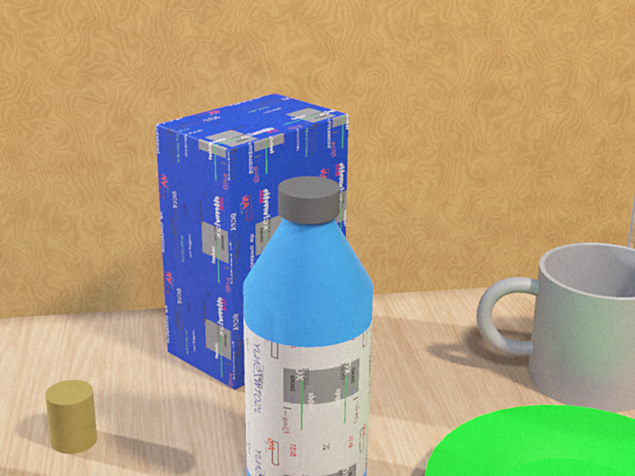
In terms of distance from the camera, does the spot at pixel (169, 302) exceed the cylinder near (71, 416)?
yes

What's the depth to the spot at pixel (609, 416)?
~0.608 m

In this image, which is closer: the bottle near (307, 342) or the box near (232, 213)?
the bottle

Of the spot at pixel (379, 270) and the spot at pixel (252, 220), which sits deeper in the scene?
the spot at pixel (379, 270)

